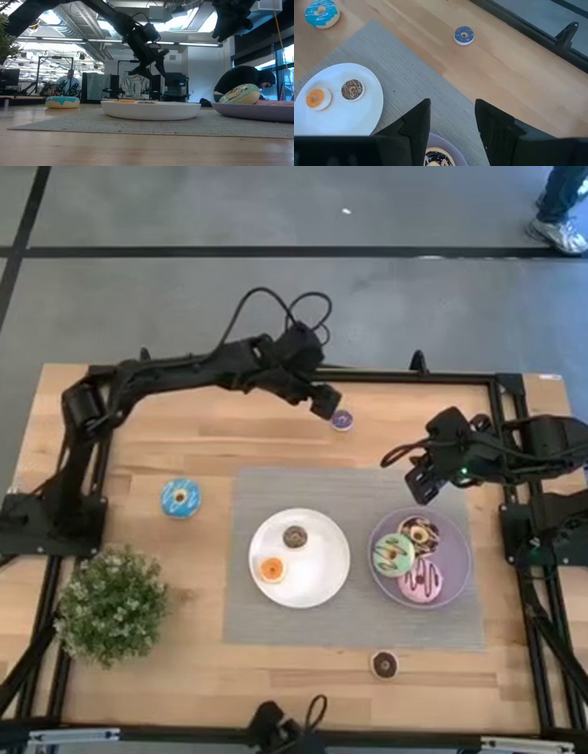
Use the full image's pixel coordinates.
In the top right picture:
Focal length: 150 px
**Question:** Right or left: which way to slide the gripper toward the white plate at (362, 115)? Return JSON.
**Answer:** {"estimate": "left"}

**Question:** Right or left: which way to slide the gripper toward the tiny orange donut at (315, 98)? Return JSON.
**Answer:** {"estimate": "left"}

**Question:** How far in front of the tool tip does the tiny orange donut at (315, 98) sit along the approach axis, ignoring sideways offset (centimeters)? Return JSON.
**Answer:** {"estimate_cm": 19.2}

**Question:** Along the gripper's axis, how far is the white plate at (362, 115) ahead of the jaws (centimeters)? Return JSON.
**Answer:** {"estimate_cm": 18.0}

